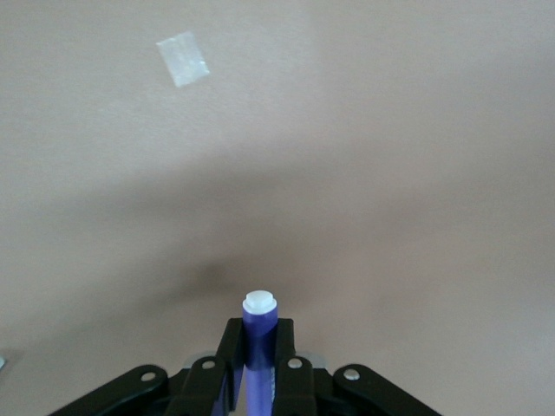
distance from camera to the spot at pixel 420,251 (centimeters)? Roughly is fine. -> about 29 centimeters
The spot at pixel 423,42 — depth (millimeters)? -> about 252 millimeters
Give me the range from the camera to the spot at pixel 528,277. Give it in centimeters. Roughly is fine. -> about 32 centimeters
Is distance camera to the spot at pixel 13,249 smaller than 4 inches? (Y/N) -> N
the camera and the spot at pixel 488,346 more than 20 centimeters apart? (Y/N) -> Y
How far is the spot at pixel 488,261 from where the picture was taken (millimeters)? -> about 308 millimeters
